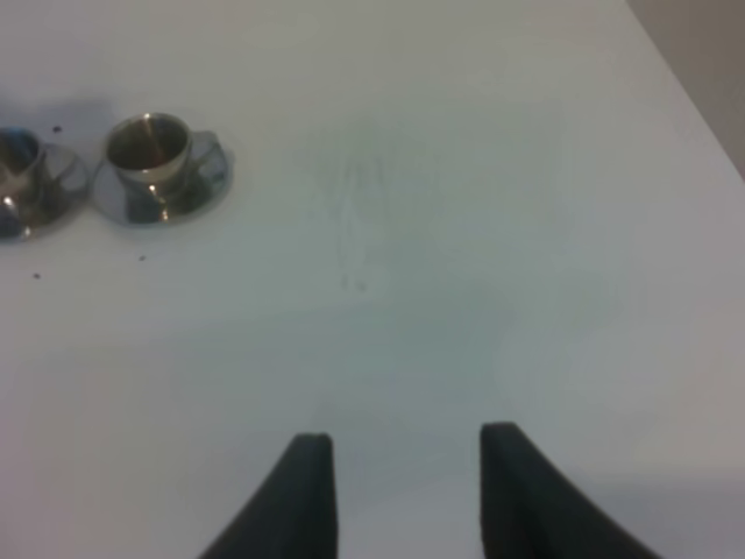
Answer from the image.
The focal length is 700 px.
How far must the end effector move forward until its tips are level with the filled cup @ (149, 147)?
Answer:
Roughly 38.8 cm ahead of the tips.
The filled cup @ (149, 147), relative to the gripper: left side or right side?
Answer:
Left.
